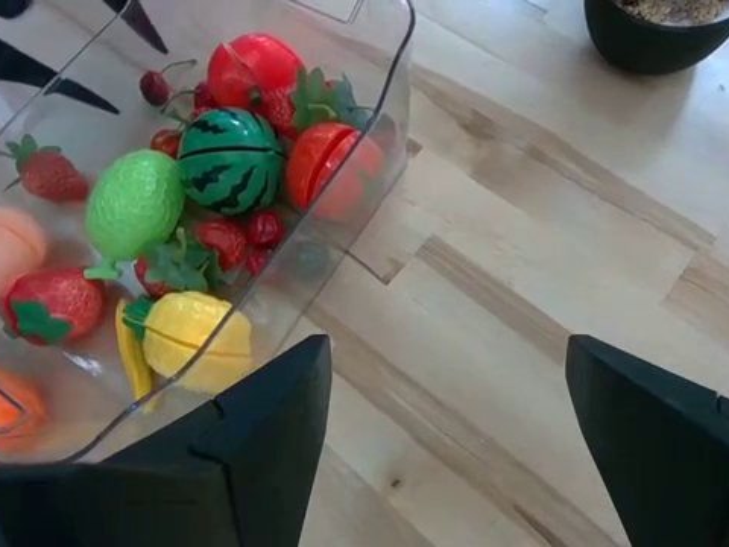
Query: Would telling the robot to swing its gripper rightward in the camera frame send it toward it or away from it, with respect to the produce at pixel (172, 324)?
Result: Away from it
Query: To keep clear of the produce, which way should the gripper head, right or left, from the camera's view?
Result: Right
